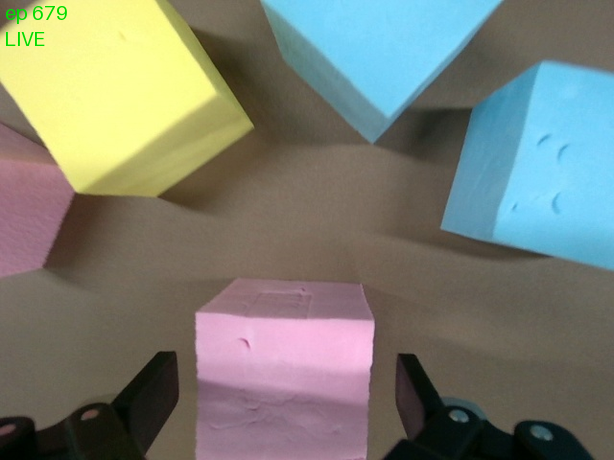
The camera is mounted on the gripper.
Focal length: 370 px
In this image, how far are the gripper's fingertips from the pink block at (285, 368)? 38 mm
